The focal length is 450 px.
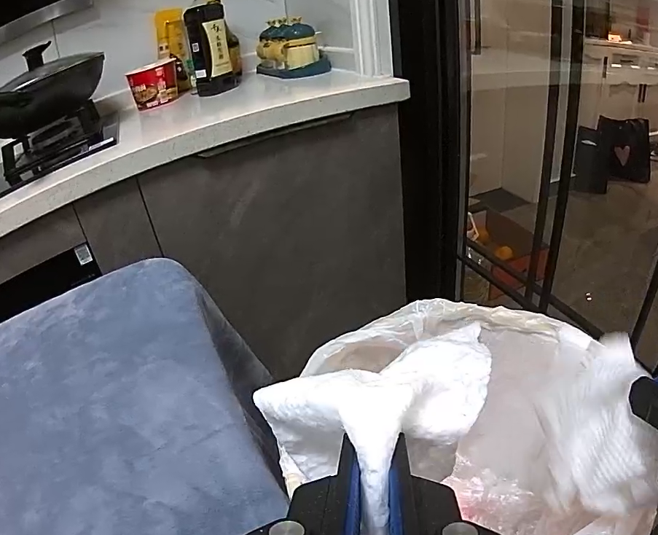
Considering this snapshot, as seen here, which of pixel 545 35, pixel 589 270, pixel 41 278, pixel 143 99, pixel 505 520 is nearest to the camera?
pixel 505 520

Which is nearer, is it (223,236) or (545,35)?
(545,35)

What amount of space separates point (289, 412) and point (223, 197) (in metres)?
0.696

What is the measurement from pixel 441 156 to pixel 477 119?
0.370ft

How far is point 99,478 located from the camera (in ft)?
0.834

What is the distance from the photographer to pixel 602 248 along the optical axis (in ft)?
1.920

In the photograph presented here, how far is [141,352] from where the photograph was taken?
0.359m

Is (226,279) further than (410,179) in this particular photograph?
No

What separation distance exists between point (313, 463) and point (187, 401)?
0.203 metres

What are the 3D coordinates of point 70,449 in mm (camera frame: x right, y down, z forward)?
(-199, 127, 276)

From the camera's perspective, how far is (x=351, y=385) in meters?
0.129

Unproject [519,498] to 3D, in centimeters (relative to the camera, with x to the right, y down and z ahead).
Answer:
(18.2, 21.9, 36.2)

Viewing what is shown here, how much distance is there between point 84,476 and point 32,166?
0.739 metres

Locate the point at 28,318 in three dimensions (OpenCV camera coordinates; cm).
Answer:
(-35.1, 4.5, 43.4)

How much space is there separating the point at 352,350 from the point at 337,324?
2.355 feet

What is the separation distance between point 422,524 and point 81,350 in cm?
38.9

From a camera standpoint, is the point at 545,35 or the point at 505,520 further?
the point at 545,35

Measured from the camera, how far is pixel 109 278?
0.473 meters

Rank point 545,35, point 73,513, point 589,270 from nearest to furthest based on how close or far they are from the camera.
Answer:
point 73,513, point 545,35, point 589,270

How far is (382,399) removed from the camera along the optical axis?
0.121 metres

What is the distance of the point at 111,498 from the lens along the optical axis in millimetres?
241

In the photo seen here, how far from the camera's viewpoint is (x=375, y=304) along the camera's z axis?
1072mm

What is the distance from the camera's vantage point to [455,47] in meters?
0.702
